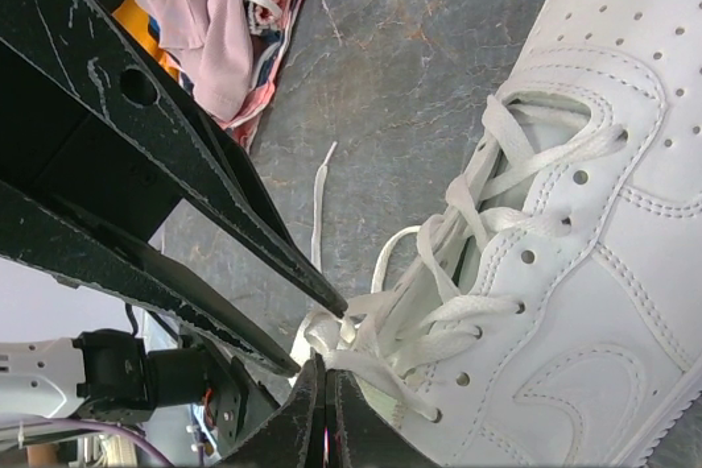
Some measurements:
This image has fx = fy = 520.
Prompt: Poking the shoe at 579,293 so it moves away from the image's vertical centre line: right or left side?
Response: Left

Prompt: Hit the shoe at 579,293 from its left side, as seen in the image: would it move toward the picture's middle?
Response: No

